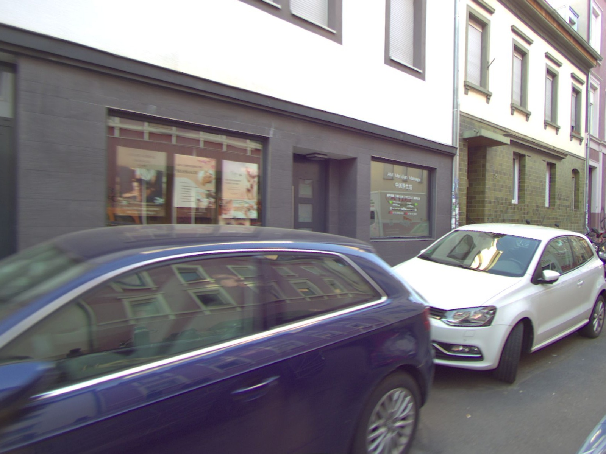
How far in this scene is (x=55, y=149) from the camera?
4.32 m

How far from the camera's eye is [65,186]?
437cm

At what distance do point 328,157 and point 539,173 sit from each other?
904cm

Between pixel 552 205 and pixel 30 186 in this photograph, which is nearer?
pixel 30 186

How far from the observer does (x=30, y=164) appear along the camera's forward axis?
4.17 meters

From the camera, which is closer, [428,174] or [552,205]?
[428,174]

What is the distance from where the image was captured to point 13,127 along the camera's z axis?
430 cm

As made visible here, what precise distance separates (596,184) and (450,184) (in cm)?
1268

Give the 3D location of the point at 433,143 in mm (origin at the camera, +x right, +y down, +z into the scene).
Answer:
(2964, -1827, 8400)

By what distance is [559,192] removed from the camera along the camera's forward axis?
44.8ft

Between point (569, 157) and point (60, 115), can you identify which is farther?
point (569, 157)

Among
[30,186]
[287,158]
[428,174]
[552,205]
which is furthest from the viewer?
[552,205]

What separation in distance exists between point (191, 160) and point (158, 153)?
1.43 ft

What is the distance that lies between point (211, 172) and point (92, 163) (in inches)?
61.2

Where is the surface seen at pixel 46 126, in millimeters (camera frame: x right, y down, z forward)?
(-2797, -1057, 4233)

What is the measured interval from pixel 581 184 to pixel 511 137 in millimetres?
6951

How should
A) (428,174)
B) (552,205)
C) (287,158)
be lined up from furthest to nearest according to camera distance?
(552,205)
(428,174)
(287,158)

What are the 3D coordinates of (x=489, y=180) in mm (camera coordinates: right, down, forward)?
(5262, -1263, 10371)

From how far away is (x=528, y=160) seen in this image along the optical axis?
11.9 m

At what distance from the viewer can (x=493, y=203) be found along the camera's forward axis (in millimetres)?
10559

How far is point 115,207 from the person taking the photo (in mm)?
4882

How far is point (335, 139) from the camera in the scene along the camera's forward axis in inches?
267

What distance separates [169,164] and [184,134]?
0.48 metres
